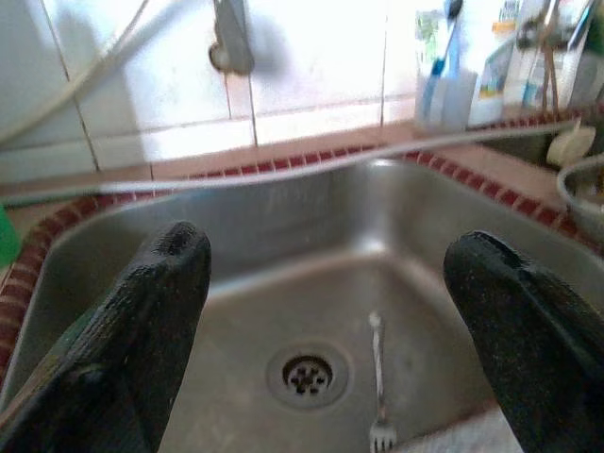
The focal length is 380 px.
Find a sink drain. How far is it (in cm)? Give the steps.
Position in the image: (307, 373)
Endpoints: (268, 376), (347, 376)
Span in the image = 347 - 268 = 79 px
Physical span ≈ 7.6 cm
Distance from the camera = focal length * physical span / span in the image = 380 * 7.6 / 79 = 36.6 cm
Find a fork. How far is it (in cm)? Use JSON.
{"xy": [382, 433], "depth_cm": 32.0}
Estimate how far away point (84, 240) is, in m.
0.339
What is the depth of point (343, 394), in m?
0.351
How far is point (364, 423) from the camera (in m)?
0.327
